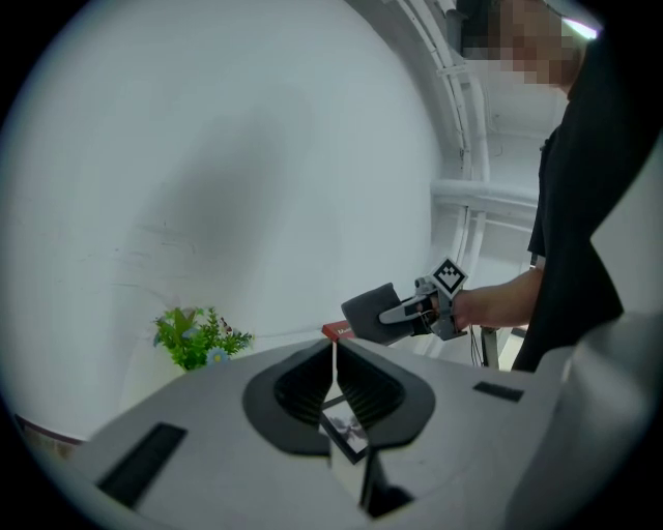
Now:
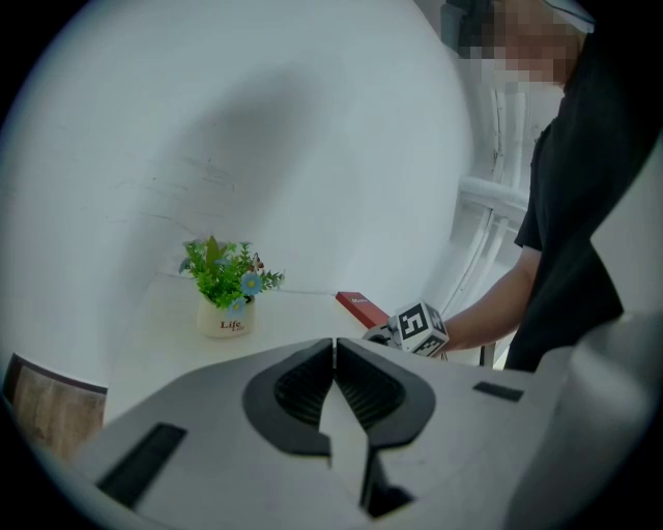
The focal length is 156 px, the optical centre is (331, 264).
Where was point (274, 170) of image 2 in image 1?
[230, 221]
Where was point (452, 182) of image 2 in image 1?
[422, 188]
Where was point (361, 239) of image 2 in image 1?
[336, 269]
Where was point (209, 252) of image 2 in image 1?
[177, 323]
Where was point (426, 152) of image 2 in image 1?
[390, 166]
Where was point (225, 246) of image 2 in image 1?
[192, 312]
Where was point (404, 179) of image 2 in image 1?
[372, 199]
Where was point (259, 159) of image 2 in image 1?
[213, 214]
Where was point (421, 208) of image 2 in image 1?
[395, 222]
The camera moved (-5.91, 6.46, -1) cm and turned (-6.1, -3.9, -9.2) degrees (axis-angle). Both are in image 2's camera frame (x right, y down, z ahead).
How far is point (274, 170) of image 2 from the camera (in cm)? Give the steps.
Same point in image 1: (230, 221)
Lens distortion: too large to triangulate
Estimated depth: about 36.9 cm
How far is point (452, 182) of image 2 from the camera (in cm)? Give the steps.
Same point in image 1: (422, 188)
Lens distortion: too large to triangulate
Estimated depth: about 103.3 cm
